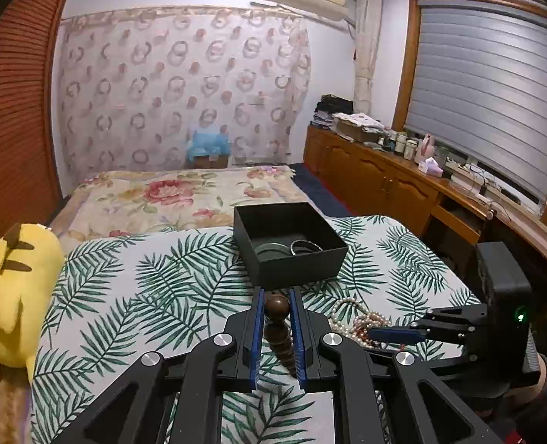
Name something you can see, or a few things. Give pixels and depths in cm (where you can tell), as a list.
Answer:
- yellow plush toy (12,300)
- brown wooden bead bracelet (277,306)
- wooden cabinet (393,189): 142.1 cm
- black open box (289,243)
- pearls (358,319): 26.6 cm
- floral bed (169,200): 104.4 cm

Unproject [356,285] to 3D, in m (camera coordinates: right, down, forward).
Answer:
(0.121, 0.091, 0.320)

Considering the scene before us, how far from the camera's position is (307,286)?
309 millimetres

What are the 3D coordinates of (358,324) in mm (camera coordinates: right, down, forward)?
(102, 122, 251)

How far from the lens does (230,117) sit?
77.18 inches

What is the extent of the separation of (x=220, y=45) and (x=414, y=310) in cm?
217.9

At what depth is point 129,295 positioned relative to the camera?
0.251 m

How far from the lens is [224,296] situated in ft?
0.913

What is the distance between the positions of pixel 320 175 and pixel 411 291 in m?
1.972

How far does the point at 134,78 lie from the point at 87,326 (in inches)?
79.28

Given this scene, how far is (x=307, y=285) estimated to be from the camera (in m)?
0.312

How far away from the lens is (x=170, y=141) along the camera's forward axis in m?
1.849

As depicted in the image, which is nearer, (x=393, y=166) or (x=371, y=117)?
(x=393, y=166)

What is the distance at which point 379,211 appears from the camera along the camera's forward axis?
1.551 metres

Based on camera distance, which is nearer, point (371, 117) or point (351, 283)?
point (351, 283)

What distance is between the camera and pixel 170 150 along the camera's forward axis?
6.188ft

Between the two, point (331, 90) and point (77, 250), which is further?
point (331, 90)

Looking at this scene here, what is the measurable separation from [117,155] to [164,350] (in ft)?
6.783
